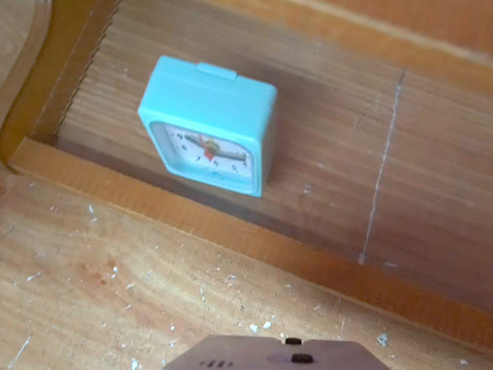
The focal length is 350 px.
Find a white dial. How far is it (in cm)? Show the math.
Location: (212, 153)
Opposite edges: (170, 141), (252, 165)
Apparent size = sqrt((252 - 170)^2 + (165 - 141)^2) = 85 px
True size: about 4.4 cm
Distance = focal length * true size / apparent size = 350 * 4.4 / 85 = 18.1 cm
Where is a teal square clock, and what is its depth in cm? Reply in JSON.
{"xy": [205, 112], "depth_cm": 16.1}
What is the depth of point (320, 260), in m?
0.21
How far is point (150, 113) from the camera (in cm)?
16.2
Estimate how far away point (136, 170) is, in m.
0.24
